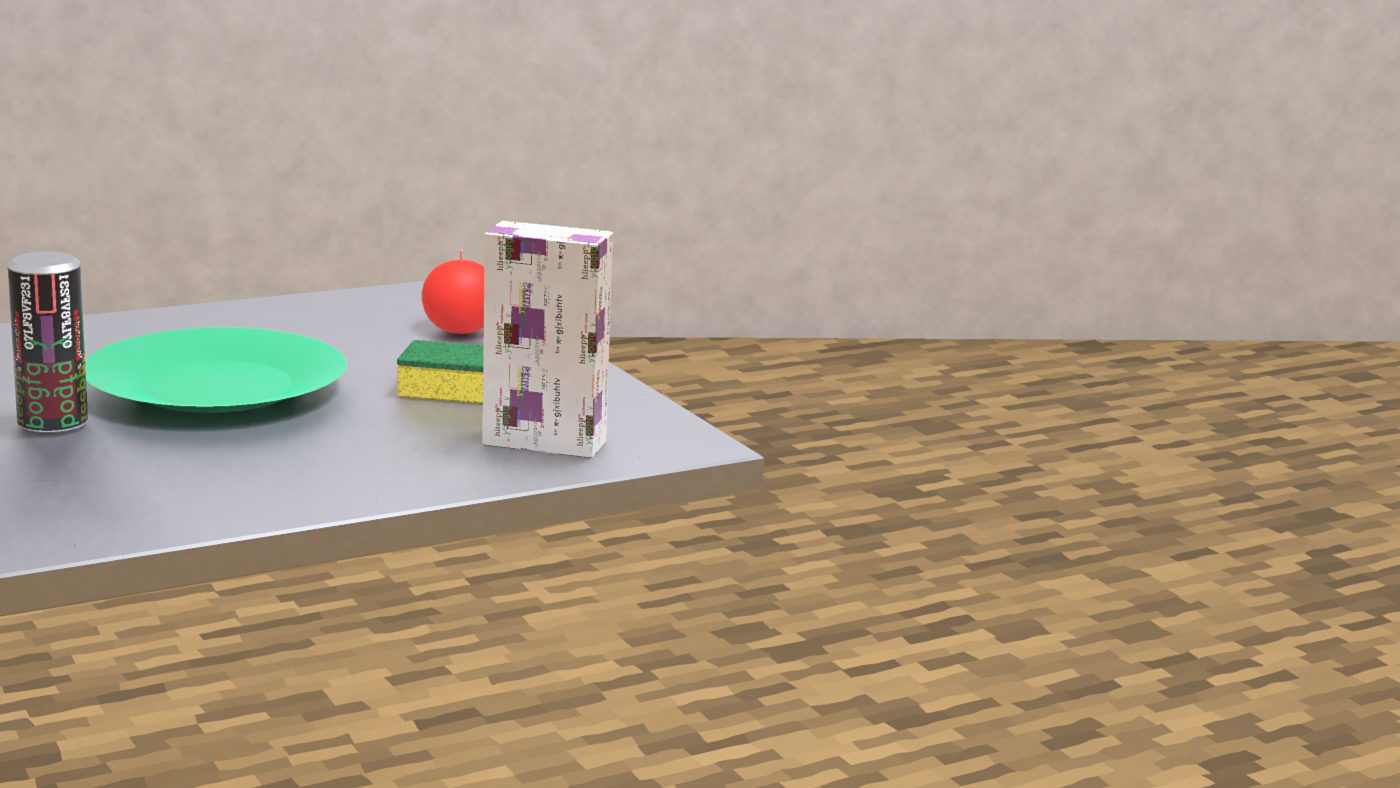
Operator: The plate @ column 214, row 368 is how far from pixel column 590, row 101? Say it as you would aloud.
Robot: two hundred fifty-four centimetres
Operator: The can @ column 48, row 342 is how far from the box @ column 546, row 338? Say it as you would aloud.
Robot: thirty-eight centimetres
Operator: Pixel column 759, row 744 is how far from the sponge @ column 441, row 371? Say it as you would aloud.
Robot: one hundred fourteen centimetres
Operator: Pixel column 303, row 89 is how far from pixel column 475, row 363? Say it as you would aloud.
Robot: two hundred fifty-seven centimetres
